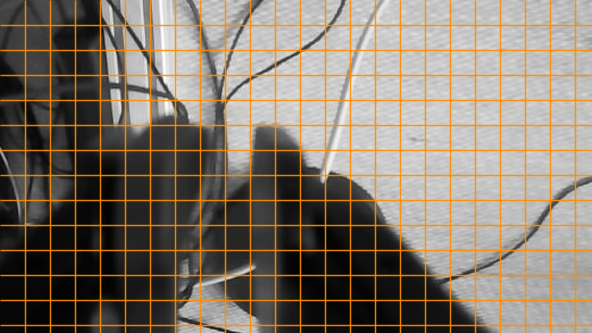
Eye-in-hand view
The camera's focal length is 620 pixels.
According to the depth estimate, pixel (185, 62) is 64 cm from the camera.
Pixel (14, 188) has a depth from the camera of 65 cm.
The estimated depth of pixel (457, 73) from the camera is 65 cm.
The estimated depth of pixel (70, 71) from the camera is 62 cm.
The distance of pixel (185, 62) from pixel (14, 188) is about 23 cm.
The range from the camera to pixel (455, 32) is 63 cm.
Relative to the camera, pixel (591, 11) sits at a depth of 63 cm.
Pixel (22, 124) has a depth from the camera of 67 cm.
